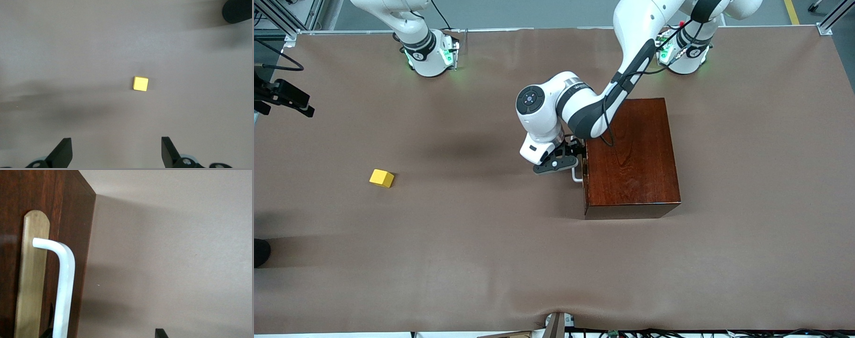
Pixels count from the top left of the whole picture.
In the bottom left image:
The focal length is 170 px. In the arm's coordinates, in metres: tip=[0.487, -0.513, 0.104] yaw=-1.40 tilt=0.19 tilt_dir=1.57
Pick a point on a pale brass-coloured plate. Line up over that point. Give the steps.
Pale brass-coloured plate: at (31, 277)
Where the gripper would land: (123, 307)
Gap right in the image ~ -0.052 m
Gap up in the image ~ 0.063 m
Image right, in the arm's axes = (cos(yaw), sin(yaw)) = (cos(-1.40), sin(-1.40)) = (0.170, -0.985)
Image up, in the arm's axes = (-sin(yaw), cos(yaw)) = (0.985, 0.170)
Move = gap right * image right + gap up * image up = -0.052 * (0.170, -0.985) + 0.063 * (0.985, 0.170) = (0.053, 0.062) m
Target = tip + move = (0.487, -0.513) + (0.053, 0.062) = (0.540, -0.451) m
Distance to move = sqrt(0.053**2 + 0.062**2) = 0.082 m
Lined up to begin with (within 0.02 m)? 0.082 >= 0.02, so no
